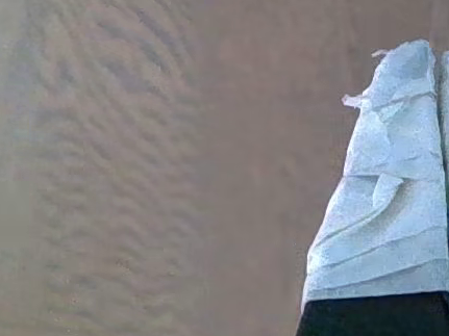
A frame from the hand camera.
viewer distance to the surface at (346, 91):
534 millimetres
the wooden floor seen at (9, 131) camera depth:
620 millimetres
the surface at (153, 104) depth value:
580 millimetres
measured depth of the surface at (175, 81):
570 millimetres
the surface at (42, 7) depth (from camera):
581 millimetres
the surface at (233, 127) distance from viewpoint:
569 millimetres
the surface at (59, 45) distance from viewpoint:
587 millimetres
